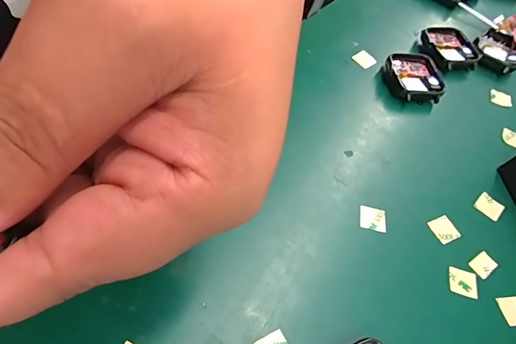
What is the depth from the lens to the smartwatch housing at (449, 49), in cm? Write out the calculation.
Edge pixels: (428, 27), (472, 69)
Actual span across the line of sight: about 5.0 cm
Apparent span = sqrt((472 - 428)^2 + (69 - 27)^2) = 61 px
Focal length: about 350 px
Depth = focal length * actual span / apparent span = 350 * 5.0 / 61 = 28.7 cm
